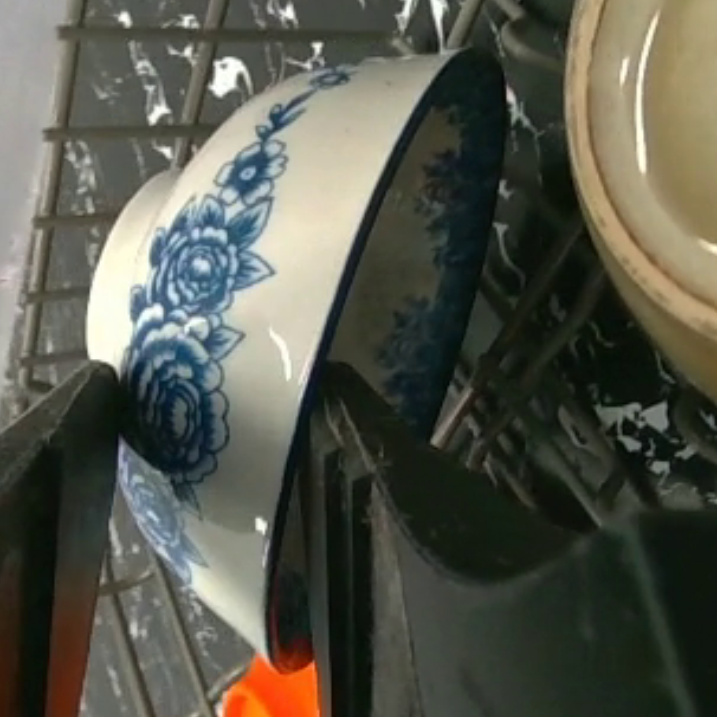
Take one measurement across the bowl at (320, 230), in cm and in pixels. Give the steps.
True size ≈ 8.6 cm
Opposite edges: (155, 549), (414, 57)
Size in the image = √((414 − 155)² + (549 − 57)²) = 556 px
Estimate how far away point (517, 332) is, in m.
0.219
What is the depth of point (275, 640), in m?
0.138
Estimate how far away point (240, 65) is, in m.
0.345
